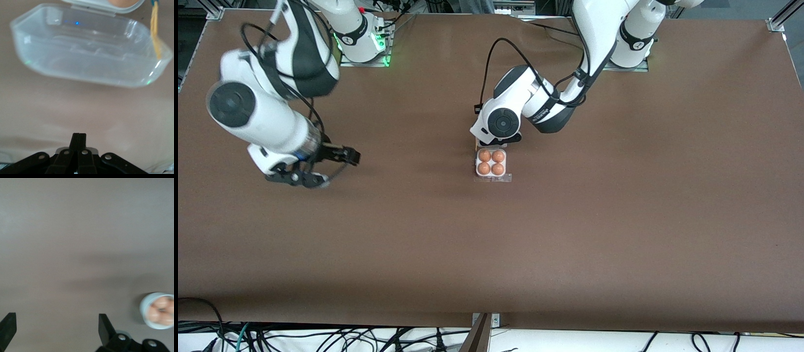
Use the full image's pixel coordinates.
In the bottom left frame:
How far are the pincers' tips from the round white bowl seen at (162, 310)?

417 millimeters

